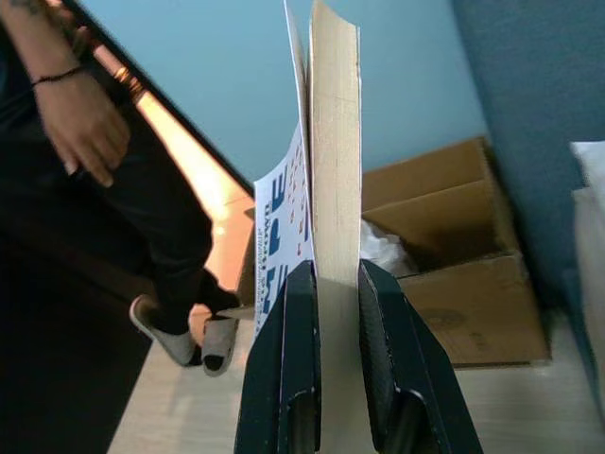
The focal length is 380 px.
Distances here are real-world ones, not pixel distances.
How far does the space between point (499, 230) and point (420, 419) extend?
469 mm

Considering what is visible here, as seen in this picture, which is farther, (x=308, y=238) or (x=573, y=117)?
(x=573, y=117)

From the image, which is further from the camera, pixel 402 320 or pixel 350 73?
pixel 350 73

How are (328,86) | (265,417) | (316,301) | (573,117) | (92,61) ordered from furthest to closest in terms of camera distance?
(92,61) > (573,117) > (328,86) > (316,301) > (265,417)

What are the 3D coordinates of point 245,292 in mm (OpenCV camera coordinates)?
(-107, 132, 720)

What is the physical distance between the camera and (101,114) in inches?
21.87

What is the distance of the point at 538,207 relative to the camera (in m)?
0.519

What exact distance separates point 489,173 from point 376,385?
543mm

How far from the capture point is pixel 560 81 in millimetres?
396

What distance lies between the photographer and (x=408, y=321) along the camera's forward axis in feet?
0.261

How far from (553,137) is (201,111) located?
52.0cm

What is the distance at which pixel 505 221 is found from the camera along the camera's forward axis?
521 mm

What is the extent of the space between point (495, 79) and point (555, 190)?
18.0cm

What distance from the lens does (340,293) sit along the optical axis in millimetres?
102

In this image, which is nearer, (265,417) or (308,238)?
(265,417)

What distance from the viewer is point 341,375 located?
95mm

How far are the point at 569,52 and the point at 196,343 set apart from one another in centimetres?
117.0

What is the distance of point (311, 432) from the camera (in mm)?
68

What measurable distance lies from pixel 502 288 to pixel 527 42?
283 mm

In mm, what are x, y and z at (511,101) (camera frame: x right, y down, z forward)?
(231, -133, 421)

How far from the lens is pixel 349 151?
118mm

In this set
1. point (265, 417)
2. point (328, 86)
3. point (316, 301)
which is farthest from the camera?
point (328, 86)

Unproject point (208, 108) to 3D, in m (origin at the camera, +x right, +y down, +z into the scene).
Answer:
(-0.160, -0.194, 0.655)
